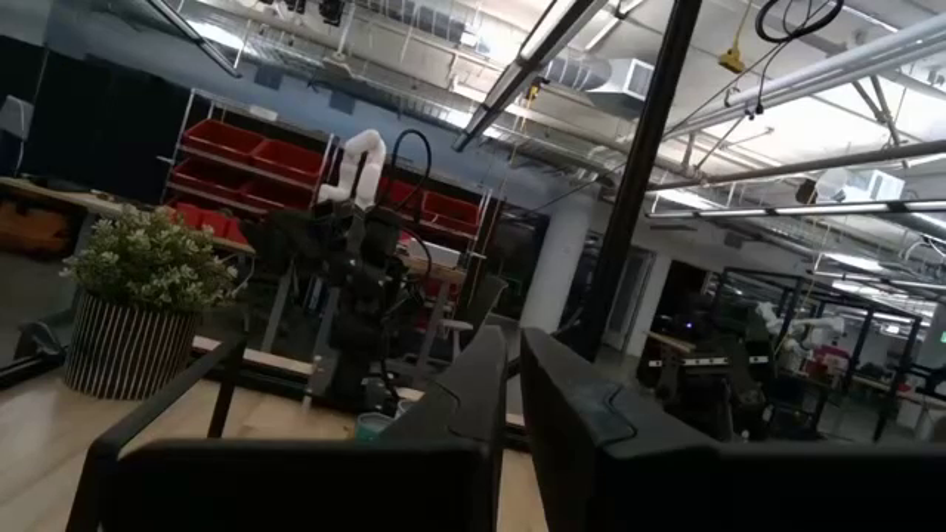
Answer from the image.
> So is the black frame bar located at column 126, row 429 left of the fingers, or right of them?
I'd say left.
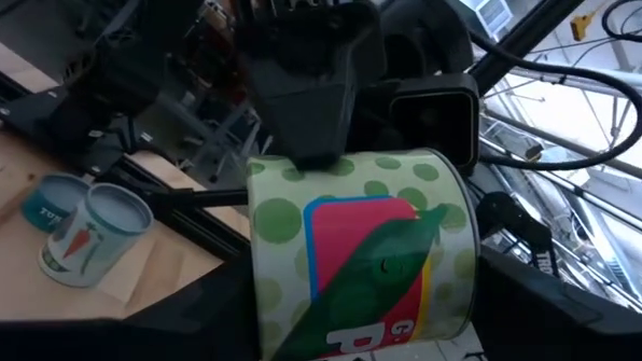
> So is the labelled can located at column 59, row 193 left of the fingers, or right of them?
I'd say left.
